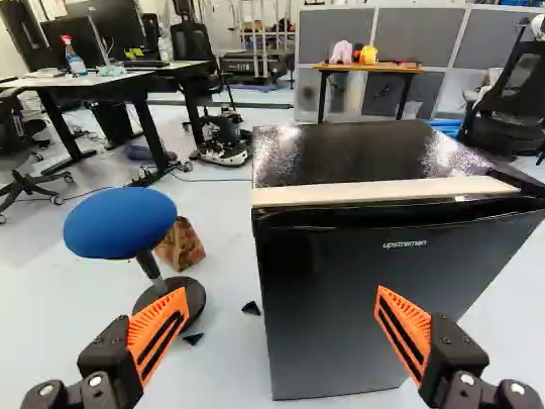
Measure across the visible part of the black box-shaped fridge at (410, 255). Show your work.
Physical size ≈ 44.4 cm
Endpoints: (259, 263), (517, 250)
Size in pixels = √((517 − 259)² + (263 − 250)²) = 258 px
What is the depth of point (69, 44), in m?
1.450
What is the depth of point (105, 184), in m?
2.135
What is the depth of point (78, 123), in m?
3.597
